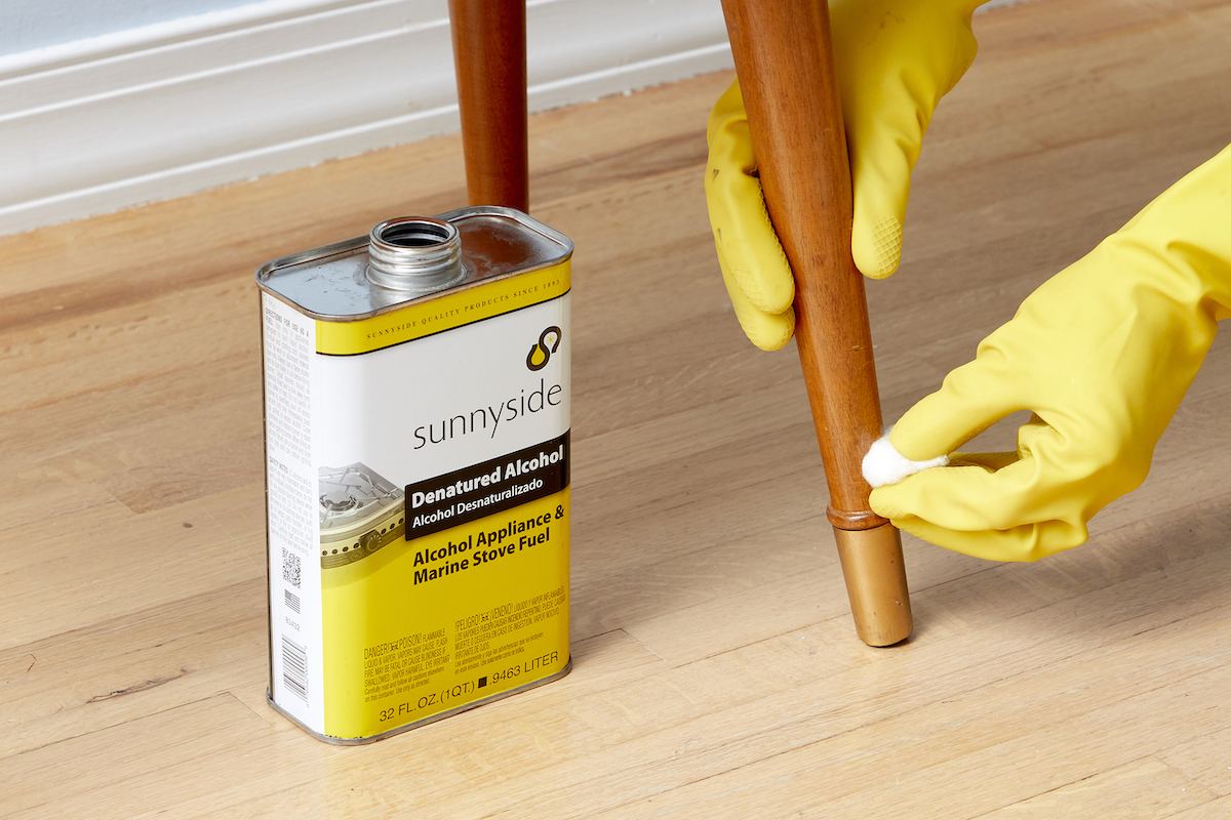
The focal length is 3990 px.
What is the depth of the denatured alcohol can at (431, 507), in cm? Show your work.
Edges: (408, 217), (425, 723)
Actual span ≈ 19.4 cm
Span in pixels = √((425 − 408)² + (723 − 217)²) = 506 px
Distance from the camera = focal length × actual span / span in pixels = 3990 × 19.4 / 506 = 153.0 cm
